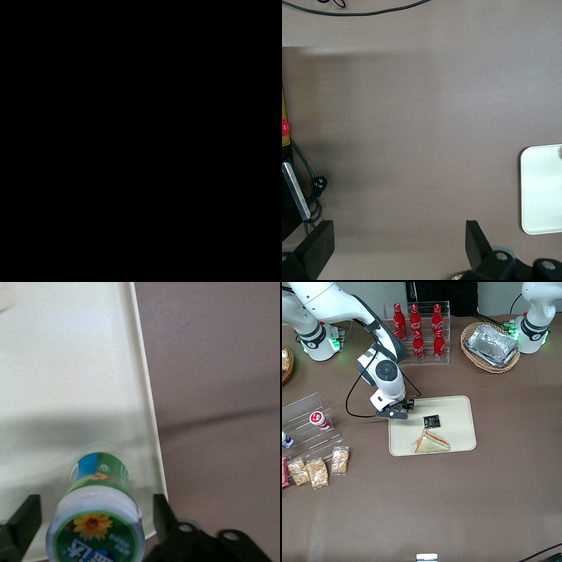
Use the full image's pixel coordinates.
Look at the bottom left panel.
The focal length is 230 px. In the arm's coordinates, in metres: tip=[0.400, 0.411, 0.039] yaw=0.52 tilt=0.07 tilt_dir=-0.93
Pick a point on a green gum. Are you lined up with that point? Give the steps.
Green gum: pixel (97, 515)
Going straight down, the gripper lands at: (98, 499)
Gap right in the picture ~ 0.003 m
Gap up in the picture ~ 0.013 m, after correcting for the viewing angle (in raw pixels, the point is below the landing spot)
Picture right, in the arm's axes = (cos(yaw), sin(yaw)) = (cos(0.52), sin(0.52)) = (0.868, 0.497)
Picture up, in the arm's axes = (-sin(yaw), cos(yaw)) = (-0.497, 0.868)
Move = gap right * picture right + gap up * picture up = 0.003 * (0.868, 0.497) + 0.013 * (-0.497, 0.868) = (-0.004, 0.013) m
Goal = tip + move = (0.400, 0.411) + (-0.004, 0.013) = (0.396, 0.424) m
Length of the move = sqrt((-0.004)**2 + 0.013**2) = 0.014 m
Lined up (within 0.02 m)? 0.014 < 0.02, so yes
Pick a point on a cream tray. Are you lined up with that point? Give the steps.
Cream tray: pixel (40, 370)
Going straight down, the gripper lands at: (98, 499)
Gap right in the picture ~ -0.046 m
Gap up in the picture ~ 0.089 m
Picture right, in the arm's axes = (cos(yaw), sin(yaw)) = (cos(0.52), sin(0.52)) = (0.868, 0.497)
Picture up, in the arm's axes = (-sin(yaw), cos(yaw)) = (-0.497, 0.868)
Move = gap right * picture right + gap up * picture up = -0.046 * (0.868, 0.497) + 0.089 * (-0.497, 0.868) = (-0.084, 0.054) m
Goal = tip + move = (0.400, 0.411) + (-0.084, 0.054) = (0.316, 0.465) m
Length of the move = sqrt((-0.084)**2 + 0.054**2) = 0.100 m
Lined up (within 0.02 m)? 0.100 >= 0.02, so no
